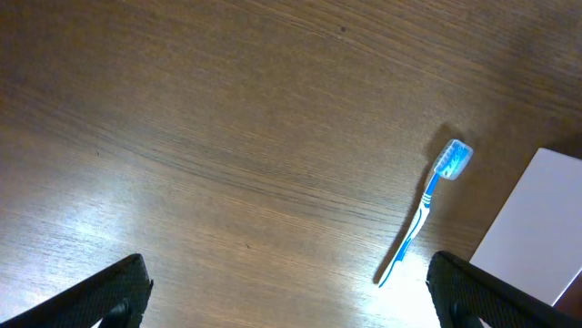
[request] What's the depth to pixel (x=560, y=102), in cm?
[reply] About 27.1cm.
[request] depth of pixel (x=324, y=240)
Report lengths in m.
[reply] Roughly 0.324m from the viewpoint.
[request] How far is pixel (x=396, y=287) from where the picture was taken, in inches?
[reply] Its depth is about 13.5in.
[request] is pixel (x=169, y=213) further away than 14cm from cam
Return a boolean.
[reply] True
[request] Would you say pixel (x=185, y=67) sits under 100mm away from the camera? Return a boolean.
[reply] False
